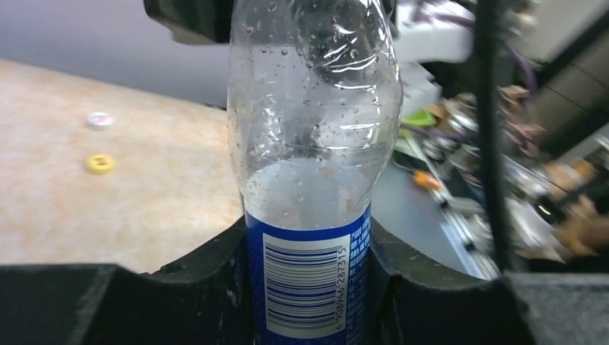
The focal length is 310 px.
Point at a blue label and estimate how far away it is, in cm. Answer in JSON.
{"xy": [307, 264], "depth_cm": 8.6}
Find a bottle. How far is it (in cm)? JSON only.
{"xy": [316, 93], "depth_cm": 7.9}
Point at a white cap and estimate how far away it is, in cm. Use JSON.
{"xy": [100, 120], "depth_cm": 49.0}
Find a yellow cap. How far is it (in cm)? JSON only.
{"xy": [100, 164], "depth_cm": 44.1}
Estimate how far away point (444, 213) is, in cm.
79.5
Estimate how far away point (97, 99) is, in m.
0.53
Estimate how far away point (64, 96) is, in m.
0.50
